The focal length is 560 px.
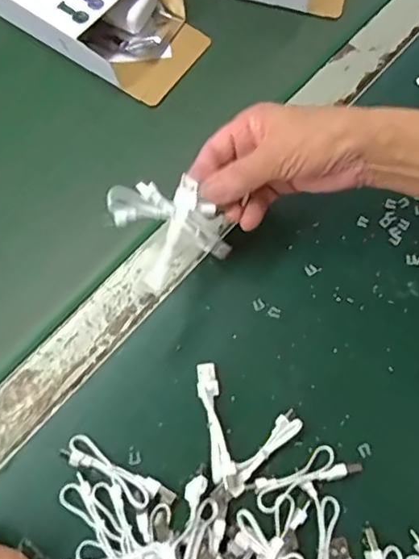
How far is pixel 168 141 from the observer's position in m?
0.51

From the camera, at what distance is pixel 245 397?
410 mm

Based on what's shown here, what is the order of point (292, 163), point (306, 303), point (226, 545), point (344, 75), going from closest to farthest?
point (292, 163), point (226, 545), point (306, 303), point (344, 75)

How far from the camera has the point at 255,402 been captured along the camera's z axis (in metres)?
0.41

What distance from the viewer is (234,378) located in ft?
1.36

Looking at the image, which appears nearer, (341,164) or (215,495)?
(341,164)

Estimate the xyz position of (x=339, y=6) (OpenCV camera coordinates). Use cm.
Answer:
(12.6, -26.3, 50.6)

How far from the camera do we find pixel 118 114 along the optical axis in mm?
498

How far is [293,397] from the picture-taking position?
0.41 m

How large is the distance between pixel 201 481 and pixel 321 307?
14.9 cm

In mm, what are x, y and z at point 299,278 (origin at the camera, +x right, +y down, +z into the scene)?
(70, -2, 433)

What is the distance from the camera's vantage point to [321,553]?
0.38 metres

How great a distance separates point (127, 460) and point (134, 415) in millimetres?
29

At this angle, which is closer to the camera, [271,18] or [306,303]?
[306,303]

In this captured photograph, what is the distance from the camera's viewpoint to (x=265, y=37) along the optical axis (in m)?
0.50

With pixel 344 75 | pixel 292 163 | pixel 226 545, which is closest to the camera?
pixel 292 163

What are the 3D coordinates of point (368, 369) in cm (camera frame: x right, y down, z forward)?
(11.7, 6.4, 41.7)

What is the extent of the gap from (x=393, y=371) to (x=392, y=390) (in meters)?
0.01

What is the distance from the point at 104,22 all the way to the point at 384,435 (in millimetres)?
415

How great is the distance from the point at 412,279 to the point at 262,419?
0.16m

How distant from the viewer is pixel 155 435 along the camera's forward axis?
1.319 ft

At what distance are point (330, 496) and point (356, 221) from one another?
20.1cm
